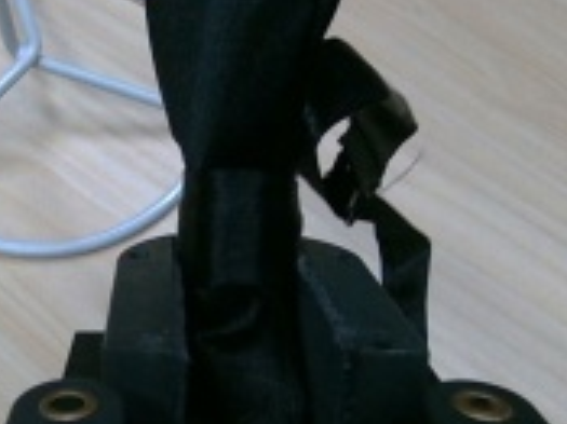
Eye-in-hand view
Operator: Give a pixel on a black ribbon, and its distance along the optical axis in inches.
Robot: x=264, y=76, 4 inches
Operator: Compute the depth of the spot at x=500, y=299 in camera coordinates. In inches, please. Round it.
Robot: 11
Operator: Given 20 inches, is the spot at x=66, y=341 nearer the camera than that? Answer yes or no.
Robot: yes
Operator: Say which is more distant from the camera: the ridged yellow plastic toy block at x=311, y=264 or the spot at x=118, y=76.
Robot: not in the image
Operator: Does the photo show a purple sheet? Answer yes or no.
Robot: no
